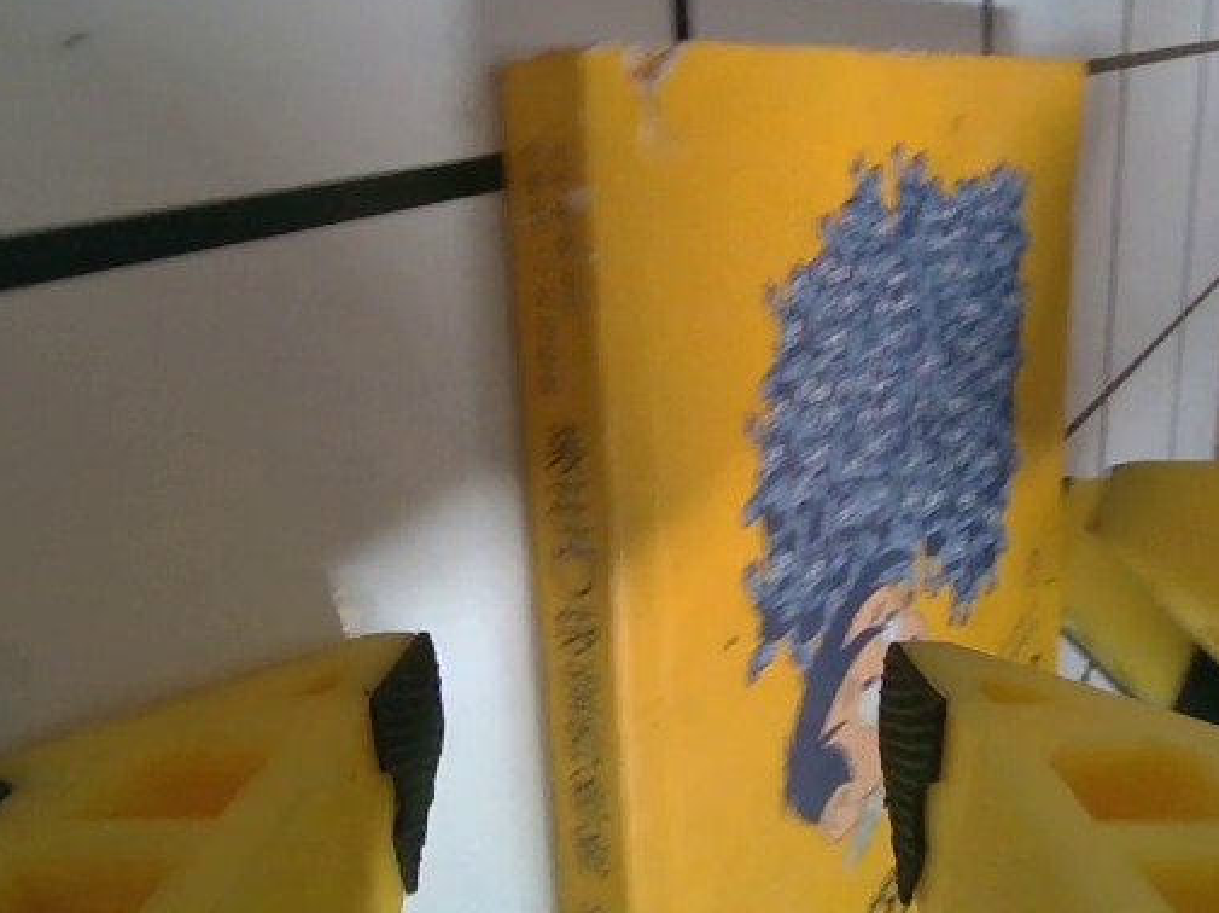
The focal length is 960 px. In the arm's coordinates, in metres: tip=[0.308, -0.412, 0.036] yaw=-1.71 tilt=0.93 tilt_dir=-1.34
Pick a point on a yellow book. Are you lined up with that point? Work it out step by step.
Yellow book: at (843, 409)
Where the gripper would land if lowered straight down: (494, 618)
Error right in the image ~ 0.051 m
Error up in the image ~ 0.017 m
Image right, in the arm's axes = (cos(yaw), sin(yaw)) = (cos(-1.71), sin(-1.71)) = (-0.139, -0.990)
Image up, in the arm's axes = (-sin(yaw), cos(yaw)) = (0.990, -0.139)
Move = error right * image right + error up * image up = 0.051 * (-0.139, -0.990) + 0.017 * (0.990, -0.139) = (0.010, -0.053) m
Target = tip + move = (0.308, -0.412) + (0.010, -0.053) = (0.318, -0.465) m
Distance to move = sqrt(0.010**2 + (-0.053)**2) = 0.054 m
Lined up (within 0.02 m)? 0.054 >= 0.02, so no
